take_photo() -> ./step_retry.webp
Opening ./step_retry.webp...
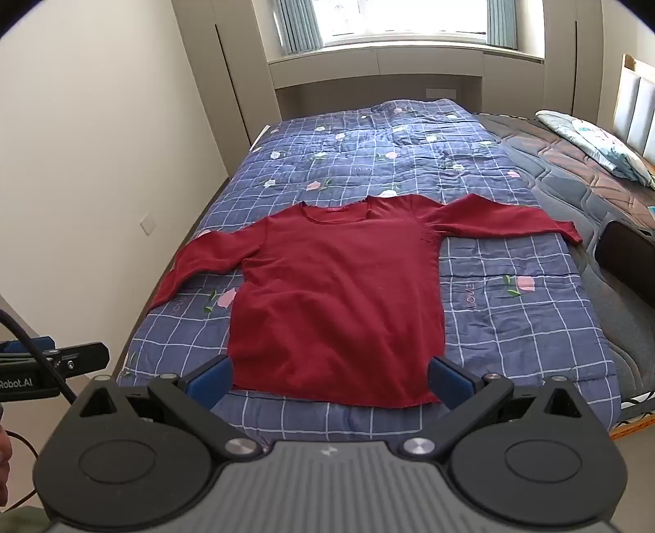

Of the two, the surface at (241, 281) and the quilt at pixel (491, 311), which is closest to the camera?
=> The quilt at pixel (491, 311) is nearer the lens.
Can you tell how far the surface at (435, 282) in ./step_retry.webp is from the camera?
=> It's about 530 mm away.
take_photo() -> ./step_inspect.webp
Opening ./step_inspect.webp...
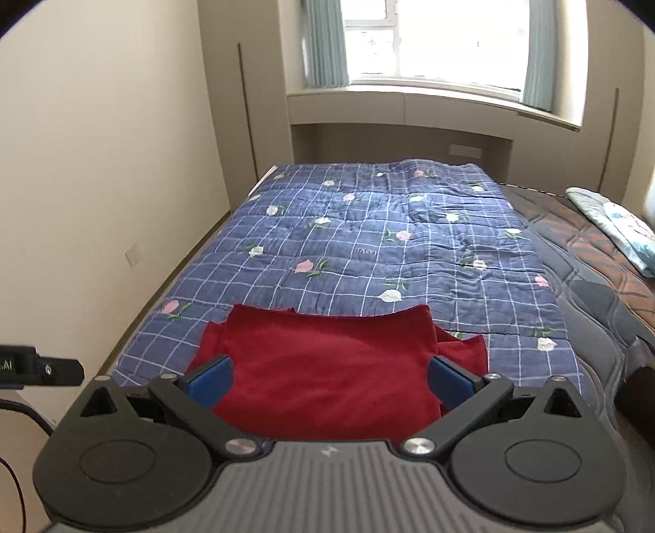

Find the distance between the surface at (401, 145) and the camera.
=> The surface at (401, 145) sits about 2007 mm away.
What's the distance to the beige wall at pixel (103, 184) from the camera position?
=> I'd say 1041 mm.
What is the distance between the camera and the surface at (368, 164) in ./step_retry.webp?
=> Approximately 925 mm.
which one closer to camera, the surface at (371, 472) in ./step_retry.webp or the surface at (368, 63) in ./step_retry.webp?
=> The closer one is the surface at (371, 472) in ./step_retry.webp.
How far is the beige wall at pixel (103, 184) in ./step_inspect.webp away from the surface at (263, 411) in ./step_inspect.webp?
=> It comes to 1285 mm.
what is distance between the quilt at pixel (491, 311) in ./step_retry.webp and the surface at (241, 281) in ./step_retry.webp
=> Roughly 508 mm.
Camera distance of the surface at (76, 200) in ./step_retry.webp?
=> Maybe 940 mm.
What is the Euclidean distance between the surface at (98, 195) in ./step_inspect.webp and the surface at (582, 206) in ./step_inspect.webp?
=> About 2202 mm, straight-line.
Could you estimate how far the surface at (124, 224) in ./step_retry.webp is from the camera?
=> Close to 1258 mm.
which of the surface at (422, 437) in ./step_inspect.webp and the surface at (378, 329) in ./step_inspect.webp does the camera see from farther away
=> The surface at (378, 329) in ./step_inspect.webp is the more distant one.
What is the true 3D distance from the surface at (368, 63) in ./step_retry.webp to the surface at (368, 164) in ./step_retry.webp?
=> 1158 mm or so.
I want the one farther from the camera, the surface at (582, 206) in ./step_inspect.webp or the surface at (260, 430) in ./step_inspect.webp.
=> The surface at (582, 206) in ./step_inspect.webp is further.
